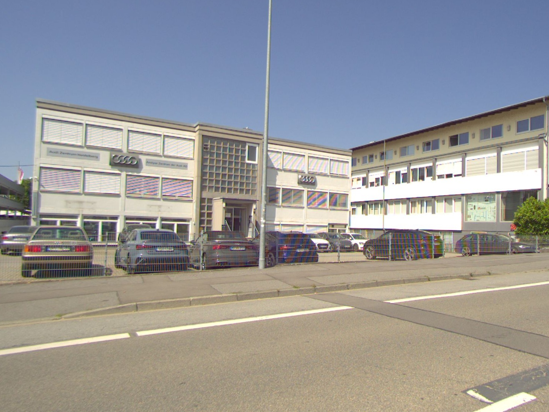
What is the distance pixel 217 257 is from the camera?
1197 cm

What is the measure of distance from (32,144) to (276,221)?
17.9 m

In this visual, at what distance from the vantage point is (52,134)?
82.6 ft

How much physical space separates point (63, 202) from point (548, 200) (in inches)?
1347

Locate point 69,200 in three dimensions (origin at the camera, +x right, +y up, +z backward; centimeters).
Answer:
(-1343, 31, -2543)

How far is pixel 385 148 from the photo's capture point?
46296 mm

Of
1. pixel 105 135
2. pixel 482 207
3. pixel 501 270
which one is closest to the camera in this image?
pixel 501 270

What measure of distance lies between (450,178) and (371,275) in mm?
29243

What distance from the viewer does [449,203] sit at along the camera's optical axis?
36.2 m

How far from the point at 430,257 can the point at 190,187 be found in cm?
1949

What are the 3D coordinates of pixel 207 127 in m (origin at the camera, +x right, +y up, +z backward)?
(-5.06, 5.69, -28.71)

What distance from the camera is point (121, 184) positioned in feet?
88.1

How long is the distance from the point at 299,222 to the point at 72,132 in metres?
18.4

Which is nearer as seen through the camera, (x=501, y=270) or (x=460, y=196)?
(x=501, y=270)

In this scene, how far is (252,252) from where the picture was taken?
40.2 feet

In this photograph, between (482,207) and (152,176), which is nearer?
(152,176)

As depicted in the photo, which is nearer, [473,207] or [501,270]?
[501,270]

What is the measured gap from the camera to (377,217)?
4424 centimetres

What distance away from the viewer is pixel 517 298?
7.40m

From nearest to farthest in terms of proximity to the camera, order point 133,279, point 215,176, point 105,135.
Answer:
point 133,279, point 105,135, point 215,176

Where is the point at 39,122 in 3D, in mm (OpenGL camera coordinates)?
(-14941, 5084, -24892)

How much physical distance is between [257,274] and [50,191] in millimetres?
20572

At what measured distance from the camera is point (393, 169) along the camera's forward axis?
141 feet
